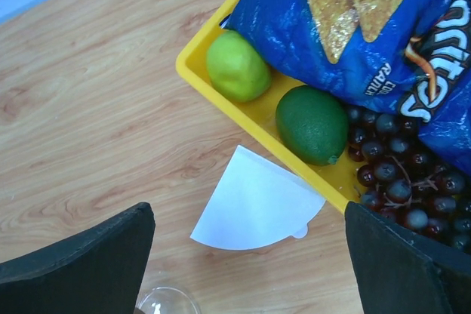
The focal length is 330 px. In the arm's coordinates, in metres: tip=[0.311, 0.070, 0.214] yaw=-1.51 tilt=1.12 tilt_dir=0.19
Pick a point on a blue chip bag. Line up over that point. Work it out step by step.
Blue chip bag: pixel (447, 59)
Spot straight below the gripper: (296, 231)
Gap right in the image ≈ 0.126 m
Gap up in the image ≈ 0.115 m
Image right, in the arm's axes = (cos(yaw), sin(yaw)) = (cos(-1.51), sin(-1.51)) = (0.061, -0.998)
Image up, in the arm's axes = (-sin(yaw), cos(yaw)) = (0.998, 0.061)
Move = gap right × image right + gap up × image up = 0.126 × (0.061, -0.998) + 0.115 × (0.998, 0.061) = (0.122, -0.119) m
Goal = tip + move = (0.311, 0.070) + (0.122, -0.119) = (0.433, -0.049) m
Length of the move = √(0.122² + (-0.119)²) = 0.170 m
Already lined up (within 0.02 m)? 0.170 ≥ 0.02, so no
